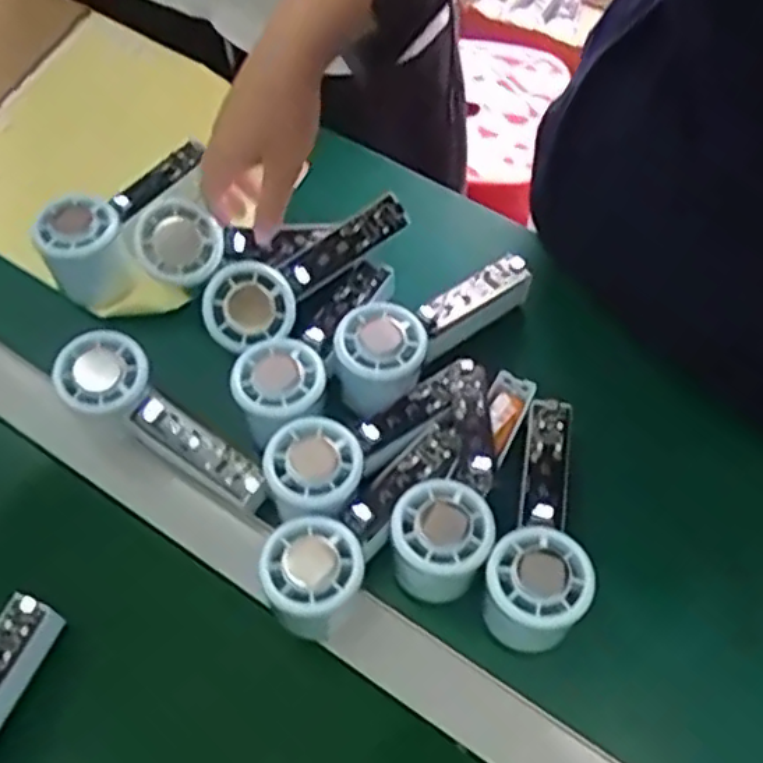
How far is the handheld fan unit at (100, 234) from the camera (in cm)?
58.0
